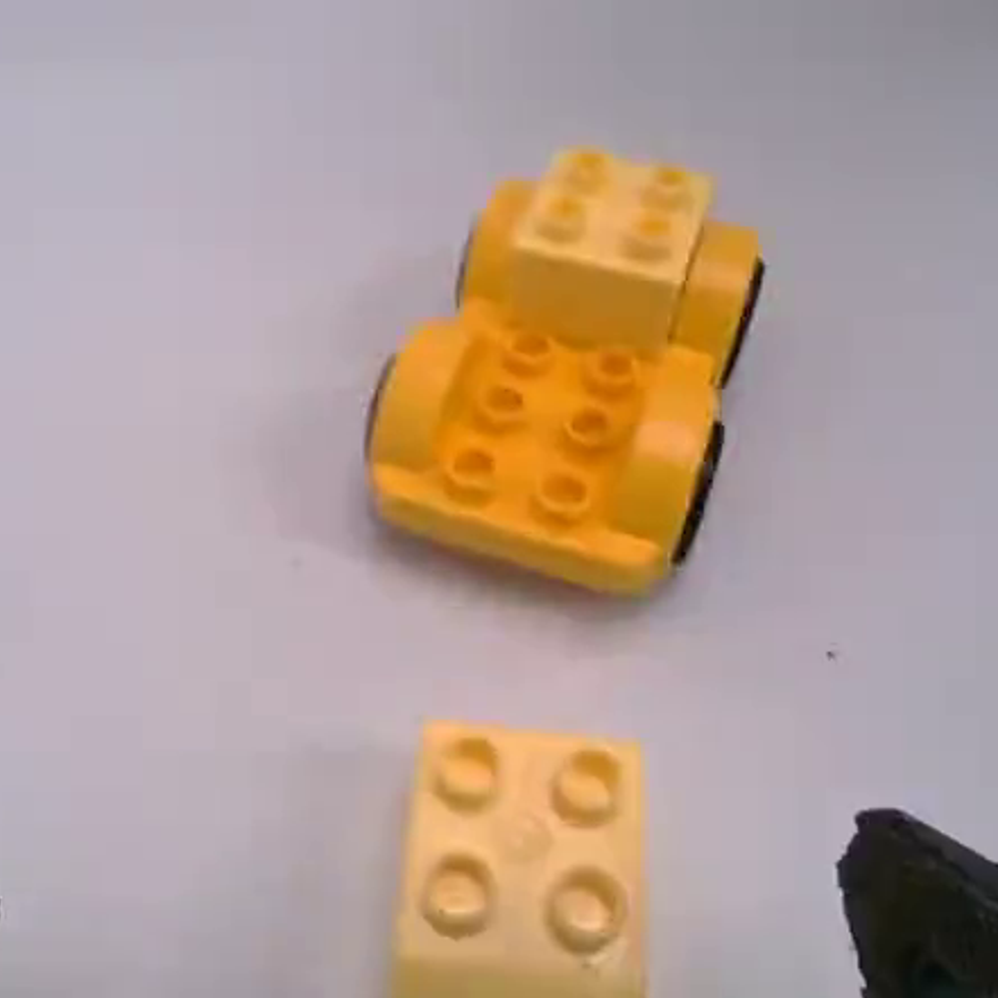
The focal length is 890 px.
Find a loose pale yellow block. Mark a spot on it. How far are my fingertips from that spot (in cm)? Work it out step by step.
Where the fingertips would meet: at (419, 863), depth ≈ 9.5 cm
Loose pale yellow block: at (521, 987), depth ≈ 10.7 cm
Forward = object depth - fingertip depth = 10.7 - 9.5 = 1.2 cm
Right of the fingertips ≈ 1.3 cm
Down from the fingertips ≈ 2.0 cm
Total distance = √(forward² + right² + down²) = √(1.2² + 1.3² + 2.0²) = 2.7 cm
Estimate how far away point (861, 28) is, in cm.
28.3
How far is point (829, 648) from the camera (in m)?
0.16
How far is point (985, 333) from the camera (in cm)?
20.1
